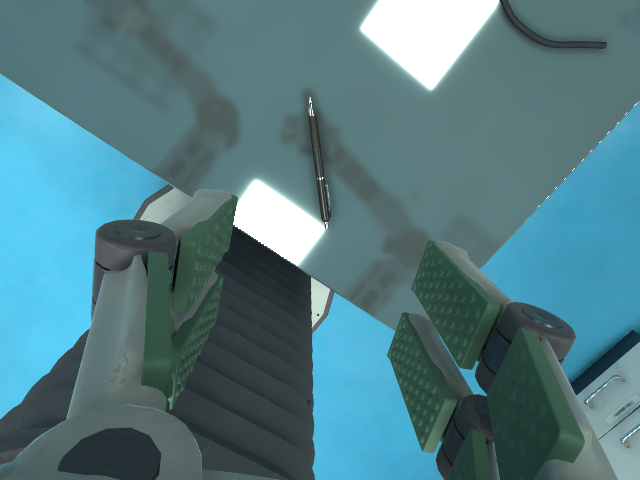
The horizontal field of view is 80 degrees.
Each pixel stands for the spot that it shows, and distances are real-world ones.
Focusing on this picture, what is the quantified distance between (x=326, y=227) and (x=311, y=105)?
132 mm

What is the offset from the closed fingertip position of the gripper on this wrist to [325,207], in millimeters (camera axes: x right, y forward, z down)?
(6, 297, -56)

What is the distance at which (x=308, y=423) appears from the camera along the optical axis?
0.475 metres

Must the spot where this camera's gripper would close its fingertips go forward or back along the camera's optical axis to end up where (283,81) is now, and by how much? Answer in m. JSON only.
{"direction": "forward", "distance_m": 0.261}

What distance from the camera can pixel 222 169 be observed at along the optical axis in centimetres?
41.7

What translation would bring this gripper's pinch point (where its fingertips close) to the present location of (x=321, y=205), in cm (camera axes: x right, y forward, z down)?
(0.2, 29.7, -5.8)

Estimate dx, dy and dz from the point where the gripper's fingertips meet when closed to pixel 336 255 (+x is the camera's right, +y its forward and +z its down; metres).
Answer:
(0.020, 0.328, -0.002)

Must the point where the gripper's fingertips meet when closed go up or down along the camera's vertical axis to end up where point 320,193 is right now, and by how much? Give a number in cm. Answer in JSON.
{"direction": "up", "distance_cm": 7.1}

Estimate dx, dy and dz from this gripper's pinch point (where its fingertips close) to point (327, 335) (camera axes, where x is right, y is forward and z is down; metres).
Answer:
(0.028, 1.304, 0.337)

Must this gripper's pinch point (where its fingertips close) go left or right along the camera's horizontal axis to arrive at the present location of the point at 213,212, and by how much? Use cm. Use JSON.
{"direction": "left", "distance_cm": 3.0}

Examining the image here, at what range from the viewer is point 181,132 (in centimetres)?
40.2

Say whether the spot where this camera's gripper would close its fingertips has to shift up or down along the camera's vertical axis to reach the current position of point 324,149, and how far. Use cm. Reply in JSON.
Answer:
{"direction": "up", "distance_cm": 11.8}

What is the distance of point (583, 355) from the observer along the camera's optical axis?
149.8 centimetres

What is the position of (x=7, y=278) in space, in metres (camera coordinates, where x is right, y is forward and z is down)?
(-1.072, 1.315, 0.132)

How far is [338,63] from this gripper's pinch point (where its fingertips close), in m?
0.324

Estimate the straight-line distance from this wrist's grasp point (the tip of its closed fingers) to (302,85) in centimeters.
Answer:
31.7

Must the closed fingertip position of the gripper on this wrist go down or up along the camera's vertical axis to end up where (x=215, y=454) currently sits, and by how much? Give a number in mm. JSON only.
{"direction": "down", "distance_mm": 167}

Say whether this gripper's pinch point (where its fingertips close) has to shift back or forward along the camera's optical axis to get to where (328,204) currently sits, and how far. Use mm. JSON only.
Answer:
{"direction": "forward", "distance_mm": 296}
